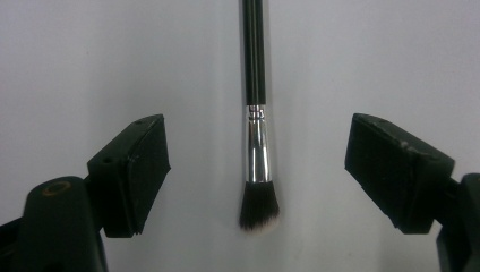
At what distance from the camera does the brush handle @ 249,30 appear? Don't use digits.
Fourteen centimetres
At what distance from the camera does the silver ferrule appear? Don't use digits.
Fifteen centimetres
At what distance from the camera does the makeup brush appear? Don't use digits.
Fifteen centimetres
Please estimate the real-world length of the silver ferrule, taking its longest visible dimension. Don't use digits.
Five centimetres
